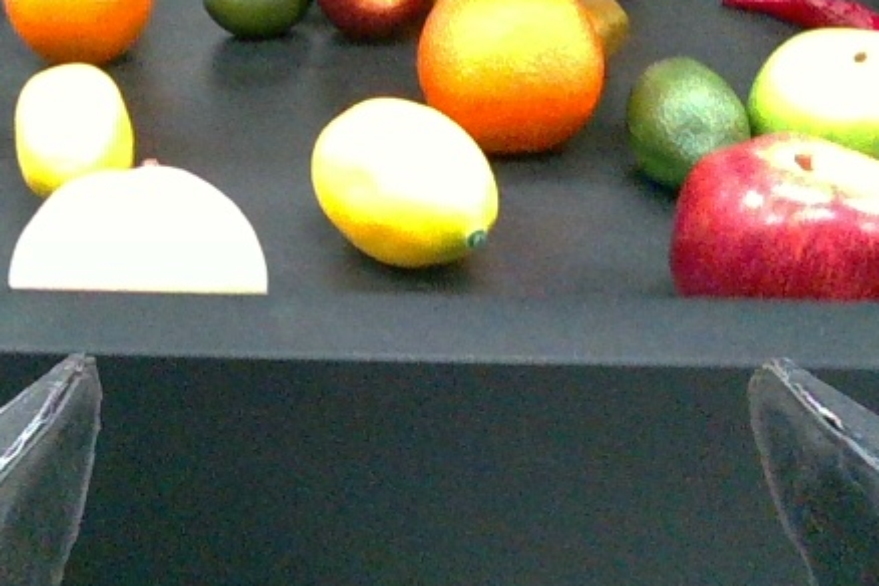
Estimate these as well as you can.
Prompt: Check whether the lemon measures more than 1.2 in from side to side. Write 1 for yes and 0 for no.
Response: 1

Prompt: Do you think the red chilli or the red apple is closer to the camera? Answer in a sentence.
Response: The red apple is closer to the camera.

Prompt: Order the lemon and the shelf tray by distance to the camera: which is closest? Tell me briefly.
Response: The lemon.

